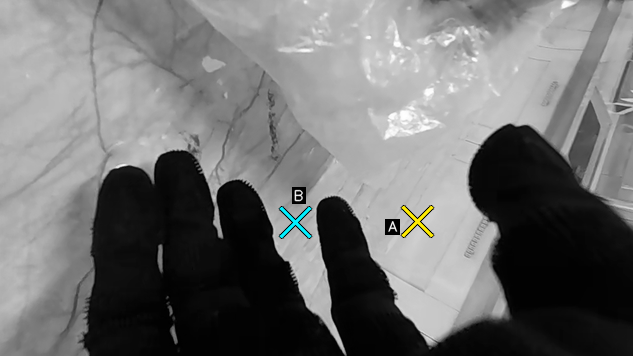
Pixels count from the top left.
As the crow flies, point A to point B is 35 cm.
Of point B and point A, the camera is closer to point B.
